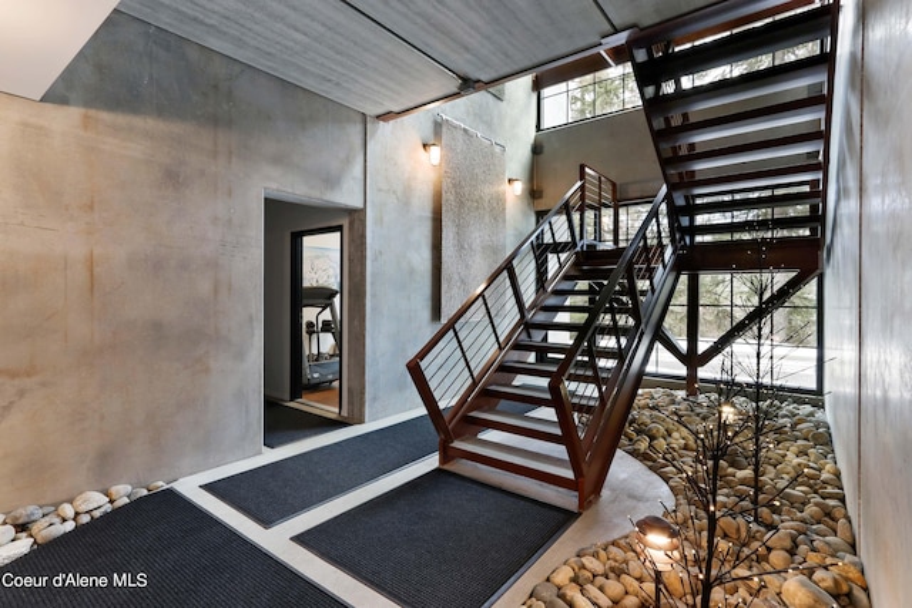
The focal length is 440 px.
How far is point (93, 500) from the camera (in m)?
2.811
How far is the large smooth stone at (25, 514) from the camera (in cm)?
261.5
